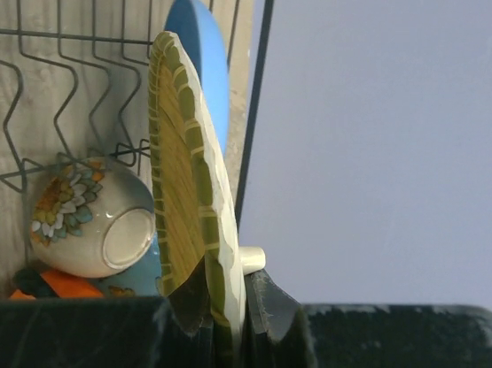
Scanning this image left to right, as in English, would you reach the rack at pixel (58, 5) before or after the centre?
Before
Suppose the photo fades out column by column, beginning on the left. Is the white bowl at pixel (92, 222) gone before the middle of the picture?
Yes
